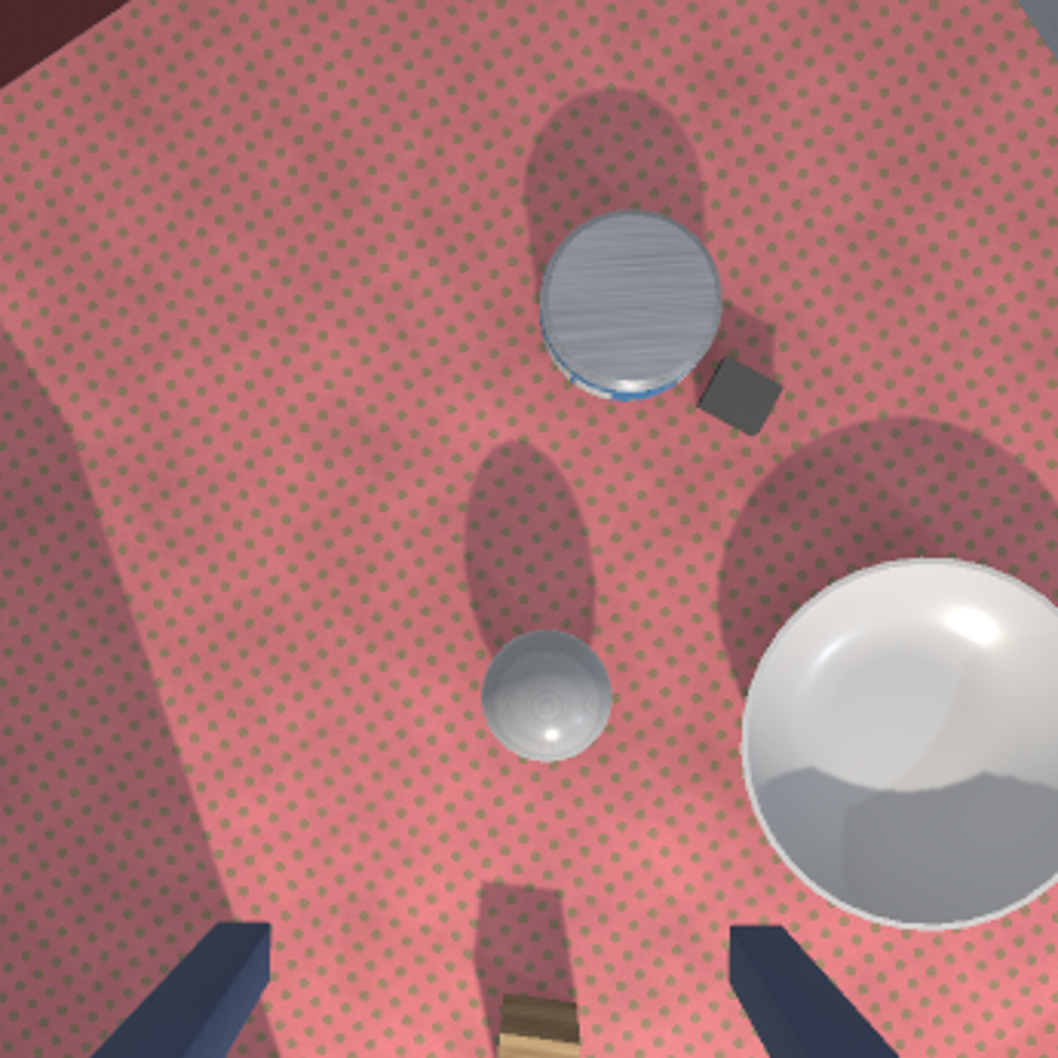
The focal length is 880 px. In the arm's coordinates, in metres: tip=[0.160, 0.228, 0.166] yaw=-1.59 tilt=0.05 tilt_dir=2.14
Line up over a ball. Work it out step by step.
Ball: pixel (547, 694)
Spot straight below the gripper: (527, 690)
Offset right in the image: about 0.009 m
Offset up in the image: about -0.001 m
Image right, in the arm's axes = (cos(yaw), sin(yaw)) = (cos(-1.59), sin(-1.59)) = (-0.019, -1.000)
Image up, in the arm's axes = (-sin(yaw), cos(yaw)) = (1.000, -0.019)
Move = offset right * image right + offset up * image up = 0.009 * (-0.019, -1.000) + (-0.001) * (1.000, -0.019) = (-0.001, -0.009) m
Target = tip + move = (0.160, 0.228) + (-0.001, -0.009) = (0.159, 0.219) m
Distance to move = sqrt((-0.001)^2 + (-0.009)^2) = 0.009 m
Lined up before the move (within 0.02 m)? 0.009 < 0.02, so yes
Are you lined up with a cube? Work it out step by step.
Cube: pixel (538, 1050)
Spot straight below the gripper: (527, 690)
Offset right in the image: about 0.007 m
Offset up in the image: about -0.169 m
Image right, in the arm's axes = (cos(yaw), sin(yaw)) = (cos(-1.59), sin(-1.59)) = (-0.019, -1.000)
Image up, in the arm's axes = (-sin(yaw), cos(yaw)) = (1.000, -0.019)
Move = offset right * image right + offset up * image up = 0.007 * (-0.019, -1.000) + (-0.169) * (1.000, -0.019) = (-0.169, -0.004) m
Target = tip + move = (0.160, 0.228) + (-0.169, -0.004) = (-0.009, 0.224) m
Distance to move = sqrt((-0.169)^2 + (-0.004)^2) = 0.169 m
Lined up (within 0.02 m)? 0.169 >= 0.02, so no
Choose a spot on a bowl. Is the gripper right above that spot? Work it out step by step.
Bowl: pixel (930, 743)
Spot straight below the gripper: (527, 690)
Offset right in the image: about 0.200 m
Offset up in the image: about -0.031 m
Image right, in the arm's axes = (cos(yaw), sin(yaw)) = (cos(-1.59), sin(-1.59)) = (-0.019, -1.000)
Image up, in the arm's axes = (-sin(yaw), cos(yaw)) = (1.000, -0.019)
Move = offset right * image right + offset up * image up = 0.200 * (-0.019, -1.000) + (-0.031) * (1.000, -0.019) = (-0.035, -0.199) m
Target = tip + move = (0.160, 0.228) + (-0.035, -0.199) = (0.125, 0.029) m
Distance to move = sqrt((-0.035)^2 + (-0.199)^2) = 0.202 m
Lined up (within 0.02 m)? 0.202 >= 0.02, so no
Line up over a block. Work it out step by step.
Block: pixel (740, 397)
Spot straight below the gripper: (527, 690)
Offset right in the image: about 0.100 m
Offset up in the image: about 0.137 m
Image right, in the arm's axes = (cos(yaw), sin(yaw)) = (cos(-1.59), sin(-1.59)) = (-0.019, -1.000)
Image up, in the arm's axes = (-sin(yaw), cos(yaw)) = (1.000, -0.019)
Move = offset right * image right + offset up * image up = 0.100 * (-0.019, -1.000) + 0.137 * (1.000, -0.019) = (0.135, -0.103) m
Target = tip + move = (0.160, 0.228) + (0.135, -0.103) = (0.295, 0.125) m
Distance to move = sqrt(0.135^2 + (-0.103)^2) = 0.170 m
Lined up before the move (within 0.02 m)? 0.170 >= 0.02, so no
